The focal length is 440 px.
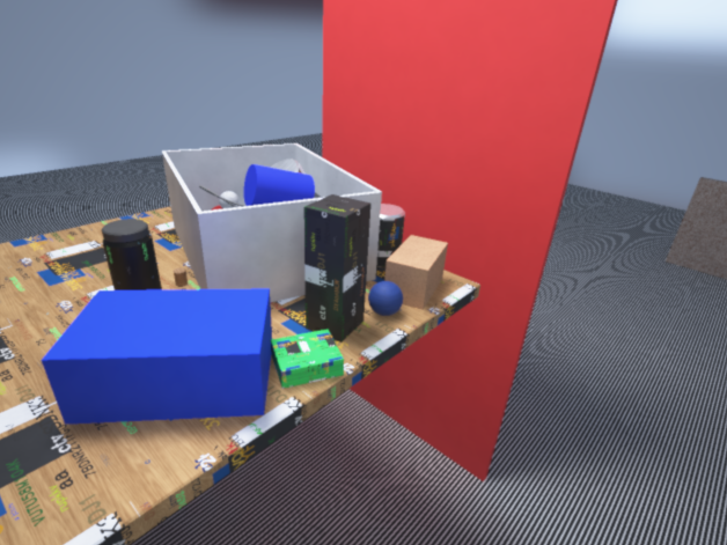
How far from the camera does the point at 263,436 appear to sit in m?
0.50

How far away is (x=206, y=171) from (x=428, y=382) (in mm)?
947

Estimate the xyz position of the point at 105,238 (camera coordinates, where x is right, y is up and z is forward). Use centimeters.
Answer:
(-36.2, 4.7, 61.7)

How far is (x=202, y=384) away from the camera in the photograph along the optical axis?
1.587ft

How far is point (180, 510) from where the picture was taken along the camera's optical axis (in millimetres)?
1291

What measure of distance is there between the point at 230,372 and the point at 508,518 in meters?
1.21

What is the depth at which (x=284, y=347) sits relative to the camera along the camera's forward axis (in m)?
0.58

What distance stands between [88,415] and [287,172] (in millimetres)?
459

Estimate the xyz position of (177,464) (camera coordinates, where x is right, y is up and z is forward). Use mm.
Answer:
(-191, -198, 451)

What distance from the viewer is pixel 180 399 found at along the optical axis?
490 millimetres

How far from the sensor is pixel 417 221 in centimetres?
127.5

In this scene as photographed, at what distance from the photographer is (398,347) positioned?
67.1cm

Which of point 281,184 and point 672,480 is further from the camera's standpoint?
point 672,480

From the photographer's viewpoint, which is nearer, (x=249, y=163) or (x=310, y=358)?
(x=310, y=358)

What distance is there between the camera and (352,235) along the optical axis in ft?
1.92

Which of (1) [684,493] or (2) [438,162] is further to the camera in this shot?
(1) [684,493]

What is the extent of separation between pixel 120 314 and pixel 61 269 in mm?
383

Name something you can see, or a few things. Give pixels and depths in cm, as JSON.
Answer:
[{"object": "mug", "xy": [276, 185], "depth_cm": 72.9}, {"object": "box", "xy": [163, 356], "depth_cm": 46.1}]
